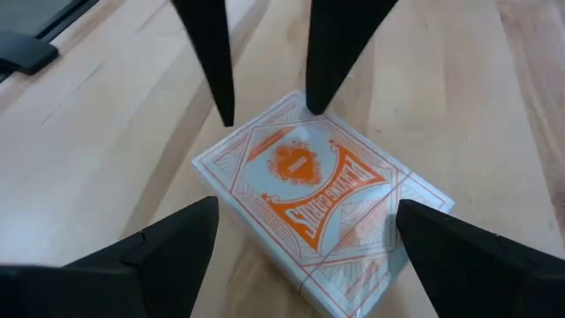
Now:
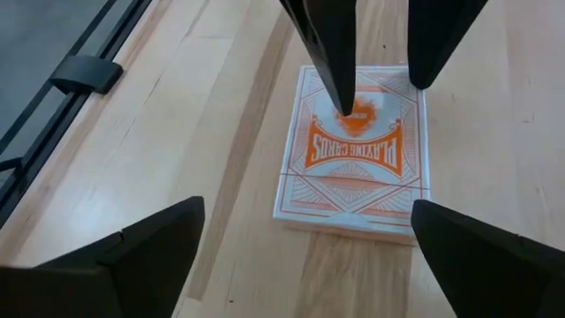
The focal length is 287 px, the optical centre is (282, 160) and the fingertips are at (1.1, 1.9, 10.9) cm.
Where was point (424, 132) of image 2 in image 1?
[365, 140]
